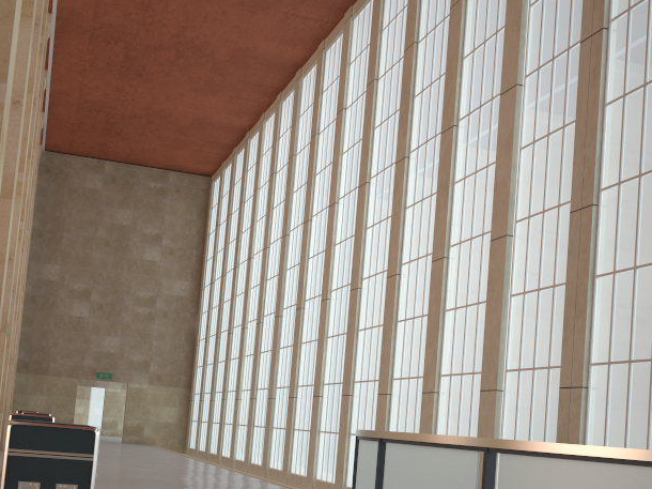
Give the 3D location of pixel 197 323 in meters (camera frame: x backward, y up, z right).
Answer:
(-59.64, -5.01, -8.16)

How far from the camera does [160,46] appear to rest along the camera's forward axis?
135 feet

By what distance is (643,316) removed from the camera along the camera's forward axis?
54.2 ft

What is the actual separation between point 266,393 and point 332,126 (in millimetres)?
12082

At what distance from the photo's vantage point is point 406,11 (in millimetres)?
30545

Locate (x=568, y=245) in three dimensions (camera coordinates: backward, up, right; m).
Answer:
(-18.98, -0.04, 4.81)

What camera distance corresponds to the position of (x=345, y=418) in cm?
3015

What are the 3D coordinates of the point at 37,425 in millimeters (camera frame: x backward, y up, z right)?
(-10741, -2082, -3335)

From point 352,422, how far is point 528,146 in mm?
12110

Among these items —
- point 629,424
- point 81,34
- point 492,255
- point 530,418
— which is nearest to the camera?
point 629,424

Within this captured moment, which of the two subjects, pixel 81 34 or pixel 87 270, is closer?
pixel 81 34

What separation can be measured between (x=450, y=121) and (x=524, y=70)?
11.7 feet

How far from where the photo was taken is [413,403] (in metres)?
25.5

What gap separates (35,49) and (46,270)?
34.2m

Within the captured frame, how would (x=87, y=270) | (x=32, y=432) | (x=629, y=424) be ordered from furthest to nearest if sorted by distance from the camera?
(x=87, y=270), (x=629, y=424), (x=32, y=432)

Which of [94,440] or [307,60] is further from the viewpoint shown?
[307,60]

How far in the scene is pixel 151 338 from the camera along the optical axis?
2306 inches

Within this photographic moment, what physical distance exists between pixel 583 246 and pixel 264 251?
26960mm

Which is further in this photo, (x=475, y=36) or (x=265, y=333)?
(x=265, y=333)

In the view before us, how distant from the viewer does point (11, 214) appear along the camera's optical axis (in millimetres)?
18147

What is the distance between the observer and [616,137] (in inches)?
719

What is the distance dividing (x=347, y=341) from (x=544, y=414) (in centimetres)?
1253

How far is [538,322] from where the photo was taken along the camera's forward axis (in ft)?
65.2
